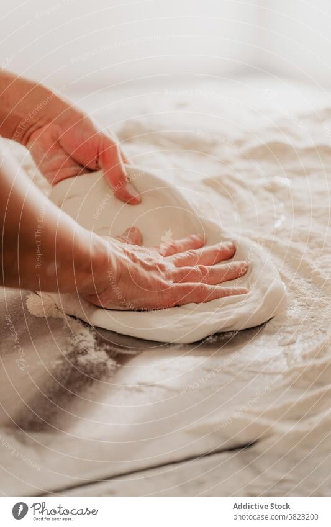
<question>Out of the spot at (72,315) and the spot at (267,198), which one is the farther away?
1: the spot at (267,198)
2: the spot at (72,315)</question>
<answer>1: the spot at (267,198)</answer>
<question>Any idea how far the pizza dough at (155,229) is from the spot at (72,315)?
1: 14.2 centimetres
2: 22.0 centimetres</question>
<answer>1: 14.2 centimetres</answer>
<question>Can you estimate how far the spot at (136,196) is from the spot at (267,198)?
1: 18.0 centimetres
2: 11.4 centimetres</question>
<answer>1: 18.0 centimetres</answer>
<question>Check: the pizza dough at (155,229) nearer than 200 centimetres to camera?
1: Yes
2: No</question>
<answer>1: Yes</answer>
